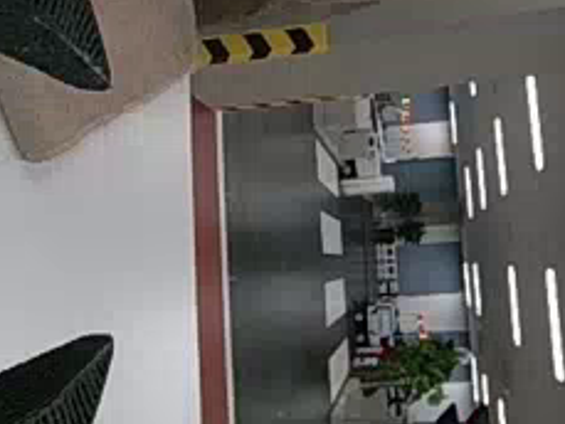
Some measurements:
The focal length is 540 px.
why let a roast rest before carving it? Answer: Resting helps the meat hold on to its juices when it's cut.
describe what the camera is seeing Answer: A sideways view of a white surface with a tan item on it and two dark gripper fingers, with an office-like room with plants and ceiling lights beyond.
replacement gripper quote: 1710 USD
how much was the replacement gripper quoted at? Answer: 1710 USD
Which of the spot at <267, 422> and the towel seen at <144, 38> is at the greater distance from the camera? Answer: The spot at <267, 422>.
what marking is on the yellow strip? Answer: It has black chevron arrows along it.
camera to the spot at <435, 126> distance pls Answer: 10.04 metres.
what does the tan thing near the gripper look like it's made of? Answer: Some kind of fabric
